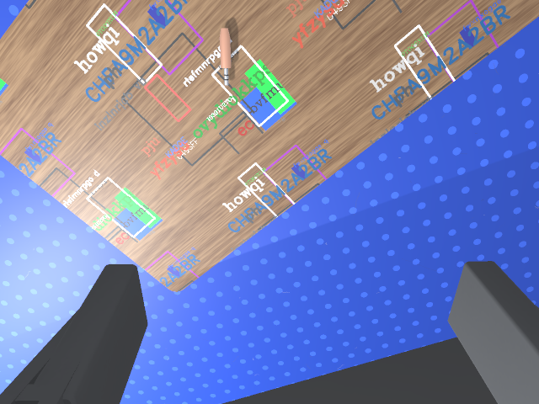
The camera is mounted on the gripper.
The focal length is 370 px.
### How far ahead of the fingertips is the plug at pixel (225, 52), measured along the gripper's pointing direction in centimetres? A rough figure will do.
25 cm

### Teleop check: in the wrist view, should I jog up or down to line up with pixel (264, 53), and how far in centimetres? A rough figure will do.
up: 3 cm

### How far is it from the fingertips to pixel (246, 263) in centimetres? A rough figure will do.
32 cm

